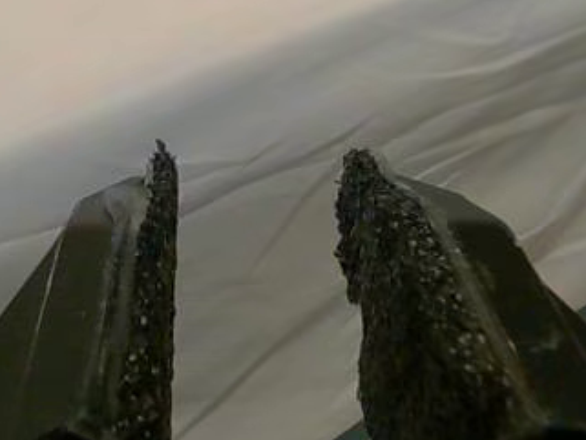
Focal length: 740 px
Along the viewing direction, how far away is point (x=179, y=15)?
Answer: ~26.7 cm
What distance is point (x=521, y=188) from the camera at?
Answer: ~33.3 cm
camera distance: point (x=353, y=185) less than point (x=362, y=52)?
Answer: yep
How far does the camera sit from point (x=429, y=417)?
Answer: ~7.6 cm
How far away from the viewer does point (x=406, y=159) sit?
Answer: ~29.4 cm
